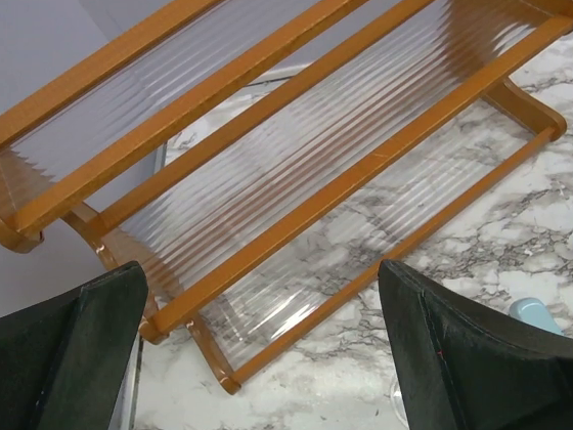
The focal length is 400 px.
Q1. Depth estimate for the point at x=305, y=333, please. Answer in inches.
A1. Roughly 17.6 inches.

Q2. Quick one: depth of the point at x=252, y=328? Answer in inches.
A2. Maybe 18.6 inches.

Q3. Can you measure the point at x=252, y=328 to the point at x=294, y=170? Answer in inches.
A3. Best guess: 8.6 inches.

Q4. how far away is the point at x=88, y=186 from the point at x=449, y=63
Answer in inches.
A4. It comes to 19.3 inches.

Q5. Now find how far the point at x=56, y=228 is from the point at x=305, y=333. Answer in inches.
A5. Looks like 11.7 inches.

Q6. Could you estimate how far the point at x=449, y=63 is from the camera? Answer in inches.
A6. About 21.3 inches from the camera.

